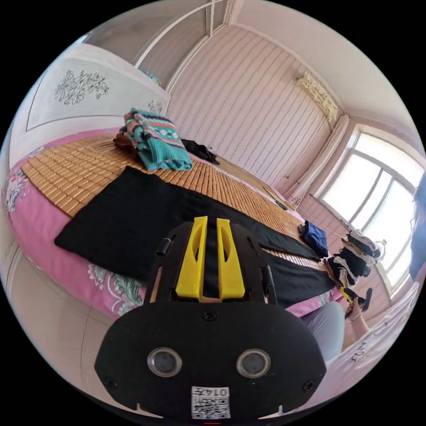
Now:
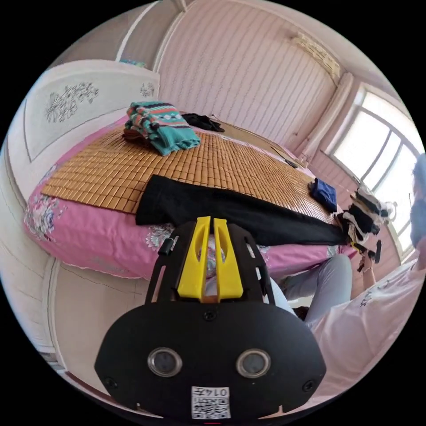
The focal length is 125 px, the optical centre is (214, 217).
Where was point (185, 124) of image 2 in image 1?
[180, 145]
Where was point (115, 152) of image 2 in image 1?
[99, 153]
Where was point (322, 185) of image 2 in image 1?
[313, 228]
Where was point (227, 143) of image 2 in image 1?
[220, 175]
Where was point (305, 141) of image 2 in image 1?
[295, 184]
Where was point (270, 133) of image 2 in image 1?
[263, 174]
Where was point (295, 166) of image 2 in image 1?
[285, 208]
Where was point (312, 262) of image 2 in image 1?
[304, 314]
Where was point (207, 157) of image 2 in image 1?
[196, 183]
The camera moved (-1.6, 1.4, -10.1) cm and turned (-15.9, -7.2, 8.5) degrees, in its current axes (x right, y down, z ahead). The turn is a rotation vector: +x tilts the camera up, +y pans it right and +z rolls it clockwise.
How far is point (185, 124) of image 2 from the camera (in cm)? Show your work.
In image 1: (180, 145)
Lens distortion: too large to triangulate
Depth ≈ 61.8 cm
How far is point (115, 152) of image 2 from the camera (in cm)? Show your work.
In image 1: (99, 153)
Lens distortion: too large to triangulate
Depth ≈ 45.4 cm
